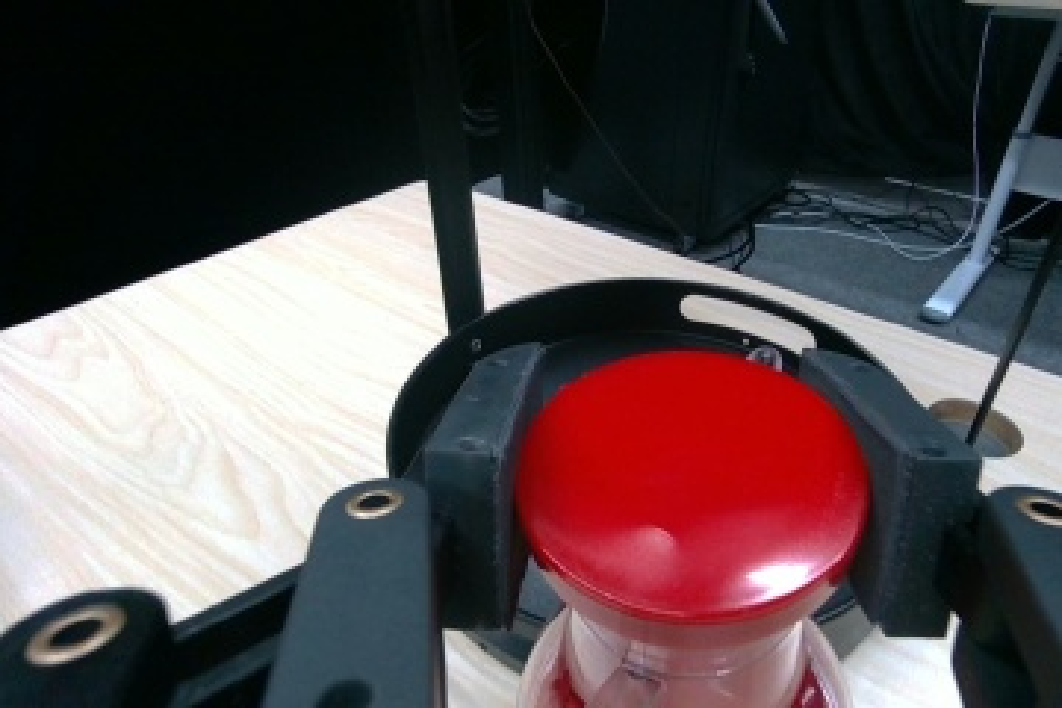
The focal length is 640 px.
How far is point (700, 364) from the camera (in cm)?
9.0
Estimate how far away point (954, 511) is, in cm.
7.0
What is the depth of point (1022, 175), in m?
1.642
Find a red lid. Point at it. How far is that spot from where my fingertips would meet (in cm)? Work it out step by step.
Where the fingertips would meet: at (663, 390), depth: about 11.2 cm
Red lid: at (694, 488), depth: about 7.3 cm
Forward = object depth - fingertip depth = 7.3 - 11.2 = -3.9 cm
Right of the fingertips: about 0.0 cm
Down from the fingertips: about 0.9 cm
Straight-line distance = sqrt(forward^2 + right^2 + down^2) = sqrt((-3.9)^2 + 0.0^2 + 0.9^2) = 4.0 cm
